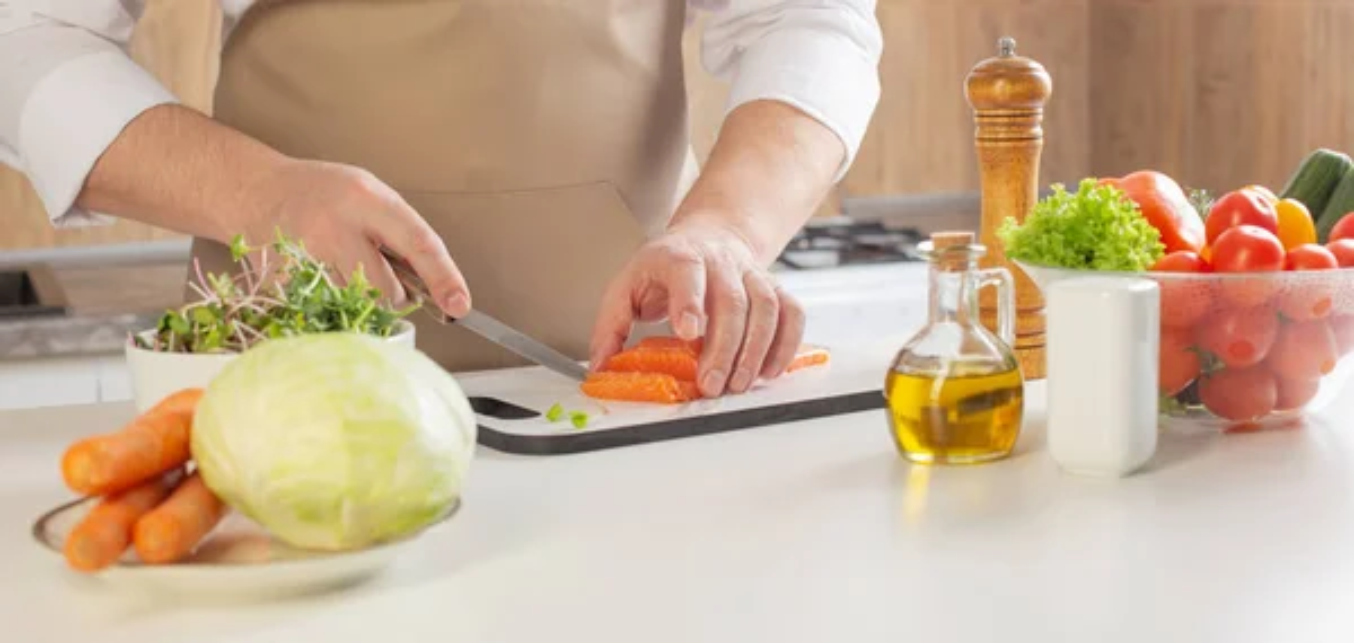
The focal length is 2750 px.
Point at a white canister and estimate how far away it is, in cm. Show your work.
Location: (1102, 373)
Opposite edges: (1102, 474), (1104, 278)
Size in pixels = sqrt((1104 - 1102)^2 + (474 - 278)^2) = 196 px
Physical size: about 13.5 cm
Distance from the camera = focal length * physical size / size in pixels = 2750 * 13.5 / 196 = 189.4 cm
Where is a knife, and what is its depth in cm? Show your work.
Location: (486, 326)
Opposite edges: (382, 253), (585, 377)
Size in pixels = sqrt((585 - 382)^2 + (377 - 253)^2) = 238 px
Physical size: about 18.7 cm
Distance from the camera = focal length * physical size / size in pixels = 2750 * 18.7 / 238 = 216.1 cm
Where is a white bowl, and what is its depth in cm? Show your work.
Location: (190, 368)
Opposite edges: (132, 377), (411, 332)
Size in pixels = sqrt((411 - 132)^2 + (377 - 332)^2) = 283 px
Physical size: about 19.1 cm
Distance from the camera = focal length * physical size / size in pixels = 2750 * 19.1 / 283 = 185.6 cm
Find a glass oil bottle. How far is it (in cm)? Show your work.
Location: (957, 364)
Opposite edges: (951, 463), (966, 233)
Size in pixels = sqrt((966 - 951)^2 + (463 - 233)^2) = 230 px
Physical size: about 16.1 cm
Distance from the camera = focal length * physical size / size in pixels = 2750 * 16.1 / 230 = 192.5 cm
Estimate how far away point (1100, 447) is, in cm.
189.1
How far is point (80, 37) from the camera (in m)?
2.420
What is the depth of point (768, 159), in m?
2.468
